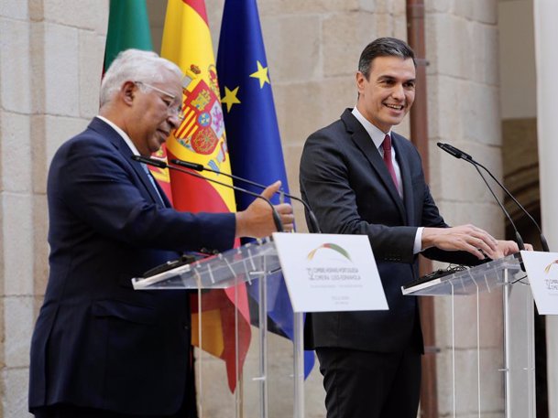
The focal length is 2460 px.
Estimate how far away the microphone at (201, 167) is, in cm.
636.7
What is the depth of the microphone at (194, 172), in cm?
610.2
